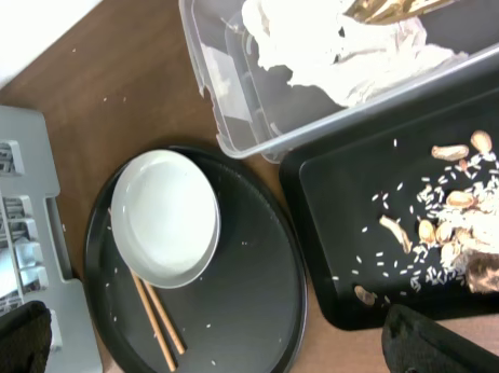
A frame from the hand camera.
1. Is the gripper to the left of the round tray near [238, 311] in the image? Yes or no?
Yes
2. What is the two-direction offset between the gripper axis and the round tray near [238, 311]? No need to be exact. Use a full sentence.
The gripper should go 3 centimetres to the right and 25 centimetres down.
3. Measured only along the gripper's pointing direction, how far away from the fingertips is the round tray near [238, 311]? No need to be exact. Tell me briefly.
About 27 centimetres.
